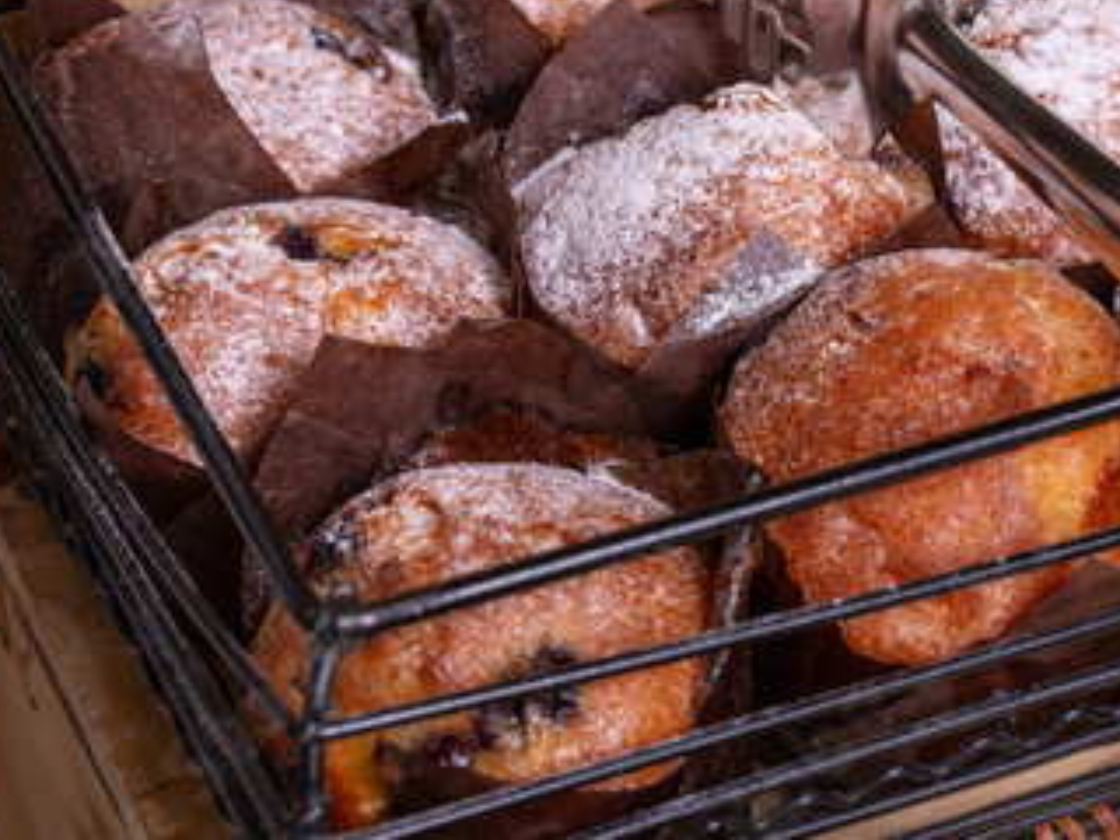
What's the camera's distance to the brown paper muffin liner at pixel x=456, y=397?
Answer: The depth of the brown paper muffin liner at pixel x=456, y=397 is 0.529 metres.
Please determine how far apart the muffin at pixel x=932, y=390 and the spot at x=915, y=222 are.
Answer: The direct distance between the muffin at pixel x=932, y=390 and the spot at x=915, y=222 works out to 0.048 metres.
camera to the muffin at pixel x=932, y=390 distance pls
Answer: The distance between the lens and the muffin at pixel x=932, y=390 is 0.514 metres.
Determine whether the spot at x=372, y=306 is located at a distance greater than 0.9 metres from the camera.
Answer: No.
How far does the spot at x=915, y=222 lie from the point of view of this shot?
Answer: The spot at x=915, y=222 sits 0.553 metres from the camera.
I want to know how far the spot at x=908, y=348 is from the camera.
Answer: The spot at x=908, y=348 is at a depth of 0.519 metres.
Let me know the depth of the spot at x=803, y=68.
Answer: The spot at x=803, y=68 is at a depth of 0.583 metres.
